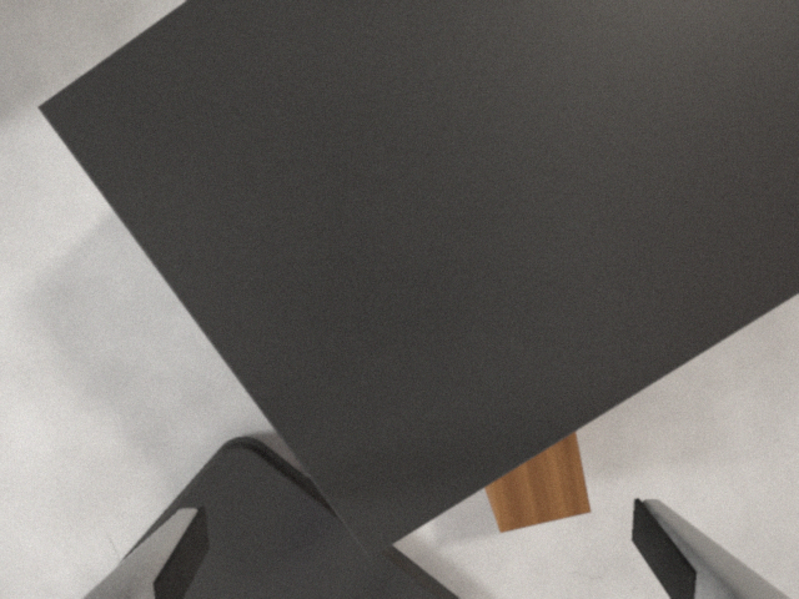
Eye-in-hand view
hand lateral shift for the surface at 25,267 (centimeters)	12.9 to the left
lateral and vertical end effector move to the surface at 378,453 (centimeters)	0.9 to the left, then 0.9 up
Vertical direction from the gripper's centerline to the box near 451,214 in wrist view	up
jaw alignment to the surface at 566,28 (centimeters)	2.8 to the right, then 9.7 up
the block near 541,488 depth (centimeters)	17.4
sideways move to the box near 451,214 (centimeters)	0.6 to the right
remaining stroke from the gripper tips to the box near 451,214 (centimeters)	1.4
